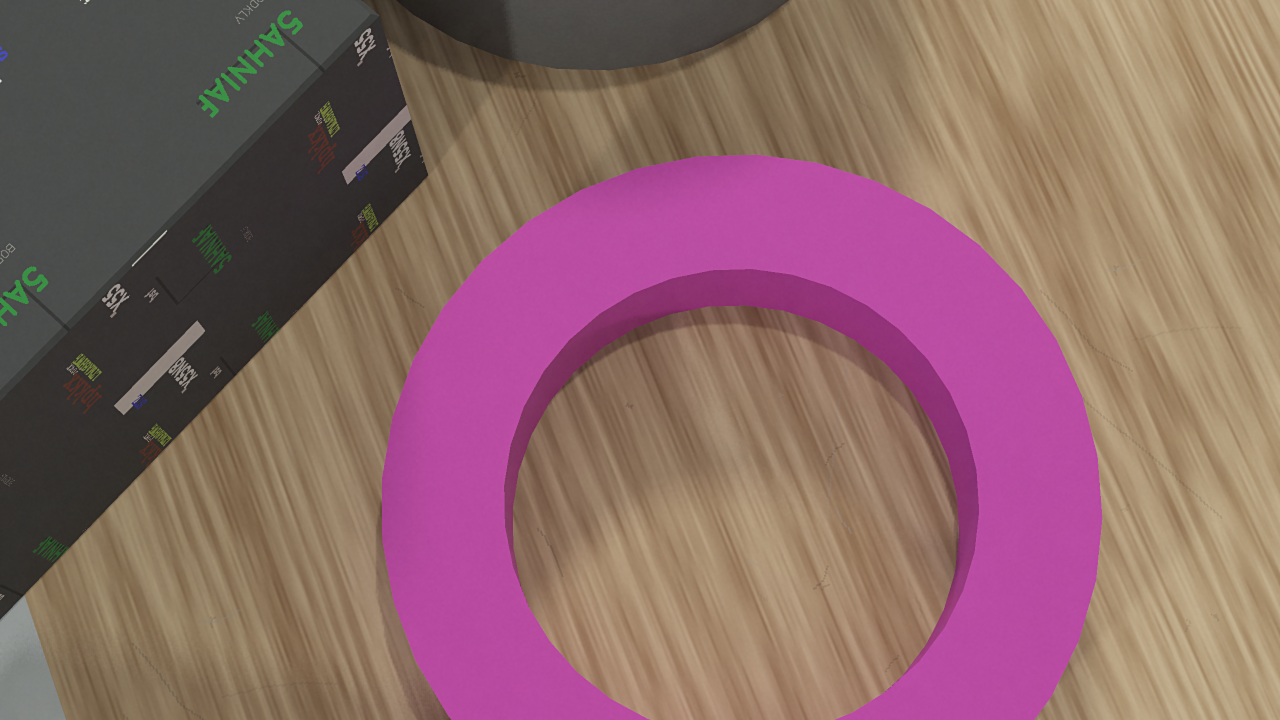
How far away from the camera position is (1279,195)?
40.2cm

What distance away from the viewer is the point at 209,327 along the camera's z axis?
36.6 cm

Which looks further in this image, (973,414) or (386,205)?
(386,205)

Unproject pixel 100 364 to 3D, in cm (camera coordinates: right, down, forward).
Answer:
(-8.0, 0.1, 33.8)

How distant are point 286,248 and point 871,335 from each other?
0.324 ft

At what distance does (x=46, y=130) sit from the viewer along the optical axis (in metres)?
0.32

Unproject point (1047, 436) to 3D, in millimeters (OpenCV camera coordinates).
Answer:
(66, 12, 368)

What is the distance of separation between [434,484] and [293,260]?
44mm

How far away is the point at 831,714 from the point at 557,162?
10.7 centimetres

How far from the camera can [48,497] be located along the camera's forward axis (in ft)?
1.19

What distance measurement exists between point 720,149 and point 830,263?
0.04 metres

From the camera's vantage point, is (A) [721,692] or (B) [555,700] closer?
(B) [555,700]

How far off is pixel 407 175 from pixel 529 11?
36 mm

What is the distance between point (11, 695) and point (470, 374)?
0.313 feet

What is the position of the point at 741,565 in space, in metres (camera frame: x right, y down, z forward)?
(0.017, 0.035, 0.388)

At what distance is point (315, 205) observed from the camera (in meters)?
0.36

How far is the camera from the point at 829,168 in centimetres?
37.8

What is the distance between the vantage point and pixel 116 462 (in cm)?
37.6

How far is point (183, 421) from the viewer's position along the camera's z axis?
389 millimetres

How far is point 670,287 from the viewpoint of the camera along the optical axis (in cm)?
38.0
